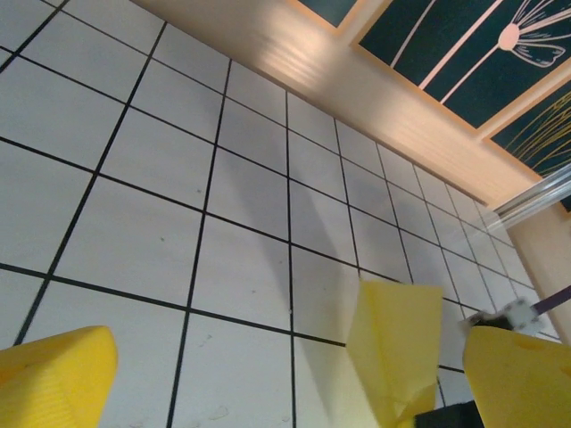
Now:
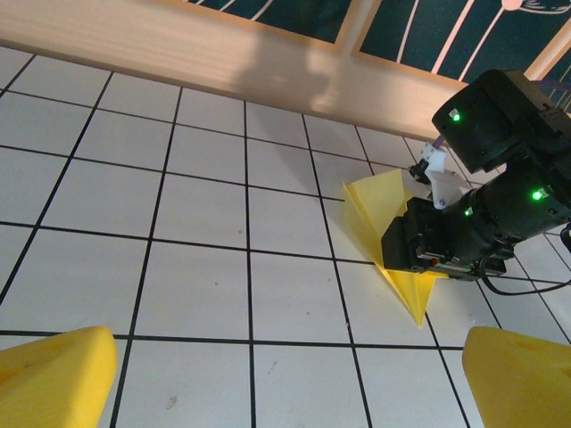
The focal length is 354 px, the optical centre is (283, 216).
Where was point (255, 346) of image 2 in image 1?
[191, 314]
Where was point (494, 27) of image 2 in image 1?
[485, 61]
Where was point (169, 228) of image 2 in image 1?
[120, 167]
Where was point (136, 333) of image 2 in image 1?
[56, 273]
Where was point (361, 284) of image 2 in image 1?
[311, 274]
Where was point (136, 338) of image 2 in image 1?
[55, 279]
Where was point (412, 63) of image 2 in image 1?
[404, 72]
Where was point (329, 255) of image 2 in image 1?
[286, 238]
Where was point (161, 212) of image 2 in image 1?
[114, 147]
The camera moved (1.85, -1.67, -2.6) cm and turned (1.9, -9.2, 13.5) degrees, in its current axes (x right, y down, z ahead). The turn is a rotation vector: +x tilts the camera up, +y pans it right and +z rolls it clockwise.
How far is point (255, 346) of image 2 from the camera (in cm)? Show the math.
In image 1: (191, 314)
Lens distortion: small
Without the rotation = (191, 314) rotated by (-1.9, 9.2, -13.5) degrees = (275, 336)
Disparity in x = 275 - 255 = 20 px
Pixels from centre = 275 - 283 = -8 px
Depth = (focal length * move right - pixels from centre * move ahead) / disparity = (354 * 1.85 - (-8) * (-2.6)) / 20 = (654.9 - 20.8) / 20 = 634.1 / 20 = 31.7 cm
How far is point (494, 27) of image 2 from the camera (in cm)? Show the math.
In image 1: (485, 61)
Lens distortion: small
Without the rotation = (485, 61) rotated by (-1.9, 9.2, -13.5) degrees = (517, 6)
Disparity in x = 517 - 494 = 23 px
Pixels from centre = 517 - 283 = 234 px
Depth = (focal length * move right - pixels from centre * move ahead) / disparity = (354 * 1.85 - 234 * (-2.6)) / 23 = (654.9 - (-608.4)) / 23 = 1263.3 / 23 = 54.9 cm
